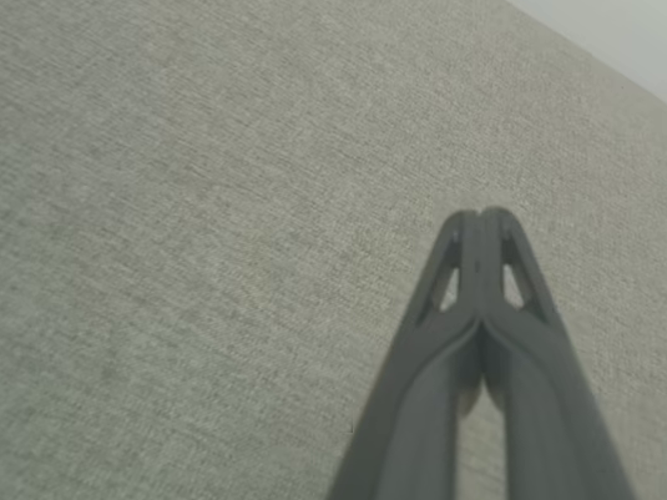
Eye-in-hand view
camera range gap pixel (x=217, y=20) over pixel (x=130, y=125) = 45 millimetres
pixel (x=342, y=180) depth beyond pixel (x=303, y=393) = 49 millimetres
pixel (x=476, y=43) range from camera = 346 millimetres
pixel (x=651, y=444) distance from lens = 216 millimetres
pixel (x=323, y=419) z distance from camera = 190 millimetres
pixel (x=476, y=43)–pixel (x=303, y=393) distance = 243 millimetres
